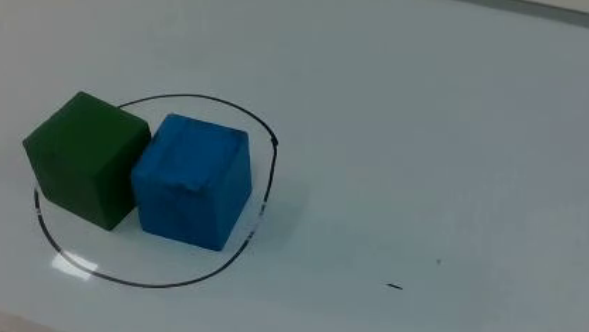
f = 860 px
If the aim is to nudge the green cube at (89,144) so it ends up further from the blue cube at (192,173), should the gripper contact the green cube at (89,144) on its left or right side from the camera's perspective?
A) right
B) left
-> A) right
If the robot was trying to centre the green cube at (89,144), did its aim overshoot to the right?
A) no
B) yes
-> B) yes
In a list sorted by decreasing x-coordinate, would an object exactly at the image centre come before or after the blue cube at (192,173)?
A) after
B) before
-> B) before
